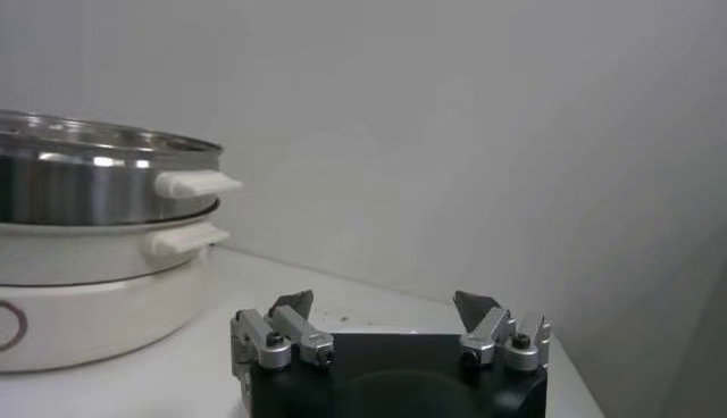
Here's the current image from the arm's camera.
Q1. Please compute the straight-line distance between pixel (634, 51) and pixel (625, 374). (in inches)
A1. 21.0 inches.

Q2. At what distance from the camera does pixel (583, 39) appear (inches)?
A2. 22.3 inches.

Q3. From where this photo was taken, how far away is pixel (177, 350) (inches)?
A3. 16.4 inches.

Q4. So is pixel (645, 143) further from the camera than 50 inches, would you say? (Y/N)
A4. N.

